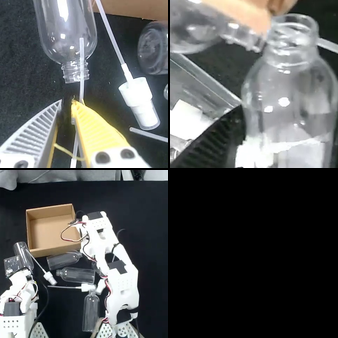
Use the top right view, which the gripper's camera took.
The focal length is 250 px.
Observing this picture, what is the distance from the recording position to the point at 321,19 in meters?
0.11

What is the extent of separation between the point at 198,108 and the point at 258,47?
73 mm

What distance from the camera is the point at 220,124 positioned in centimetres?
11.7

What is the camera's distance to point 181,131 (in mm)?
185

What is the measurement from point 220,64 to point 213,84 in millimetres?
17

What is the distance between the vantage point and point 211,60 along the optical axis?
5.56 inches

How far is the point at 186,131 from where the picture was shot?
0.18 meters

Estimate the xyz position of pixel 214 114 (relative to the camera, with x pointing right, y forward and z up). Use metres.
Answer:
(-0.026, 0.174, -0.020)

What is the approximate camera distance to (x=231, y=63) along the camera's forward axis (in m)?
0.14

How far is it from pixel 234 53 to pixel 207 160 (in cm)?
5.8

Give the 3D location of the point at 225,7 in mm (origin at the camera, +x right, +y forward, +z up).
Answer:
(-6, 53, 16)

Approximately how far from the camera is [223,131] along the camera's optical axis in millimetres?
112

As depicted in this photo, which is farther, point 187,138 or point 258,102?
point 187,138

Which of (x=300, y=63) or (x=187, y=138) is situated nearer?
(x=300, y=63)

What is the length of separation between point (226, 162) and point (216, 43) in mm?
61

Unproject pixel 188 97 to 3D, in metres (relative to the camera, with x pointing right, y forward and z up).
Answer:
(-0.042, 0.168, -0.008)

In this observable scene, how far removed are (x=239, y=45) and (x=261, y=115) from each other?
4.0 centimetres

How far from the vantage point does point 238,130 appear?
11.8cm

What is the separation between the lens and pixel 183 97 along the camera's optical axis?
16.9 cm

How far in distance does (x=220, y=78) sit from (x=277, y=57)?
0.189 feet

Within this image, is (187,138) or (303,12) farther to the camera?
(187,138)
